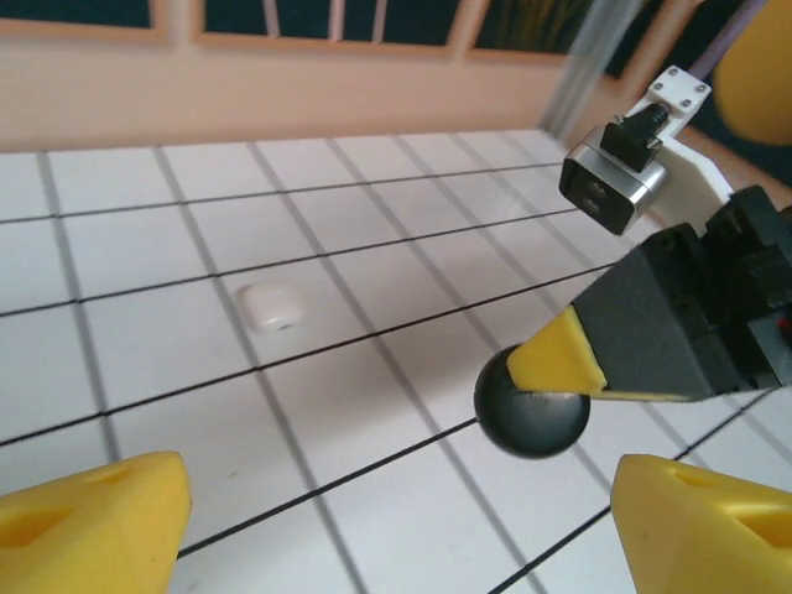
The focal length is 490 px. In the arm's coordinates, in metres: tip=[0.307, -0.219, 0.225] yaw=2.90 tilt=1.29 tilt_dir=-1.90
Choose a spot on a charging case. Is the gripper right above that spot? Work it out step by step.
Charging case: at (532, 415)
Going straight down, the gripper lands: below the picture
Error right in the picture ~ 0.079 m
Error up in the picture ~ 0.073 m
Picture right, in the arm's axes = (cos(yaw), sin(yaw)) = (cos(2.90), sin(2.90)) = (-0.971, 0.239)
Picture up, in the arm's axes = (-sin(yaw), cos(yaw)) = (-0.239, -0.971)
Move = error right * picture right + error up * picture up = 0.079 * (-0.971, 0.239) + 0.073 * (-0.239, -0.971) = (-0.094, -0.052) m
Target = tip + move = (0.307, -0.219) + (-0.094, -0.052) = (0.213, -0.271) m
Length of the move = sqrt((-0.094)**2 + (-0.052)**2) = 0.107 m
Lined up (within 0.02 m)? 0.107 >= 0.02, so no
